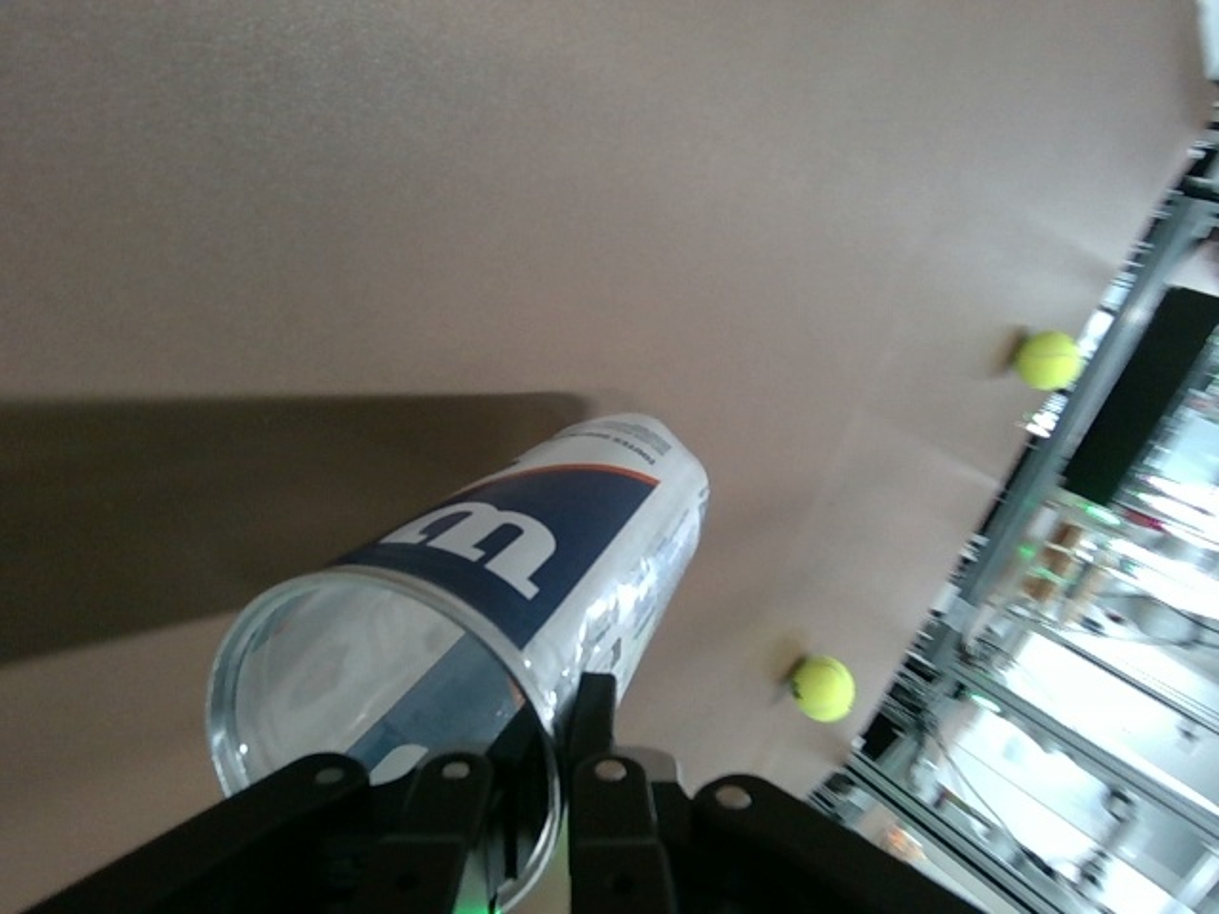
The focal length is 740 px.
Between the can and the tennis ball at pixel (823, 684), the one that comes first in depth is the can.
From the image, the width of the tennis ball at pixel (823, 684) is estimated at 6.6 cm.
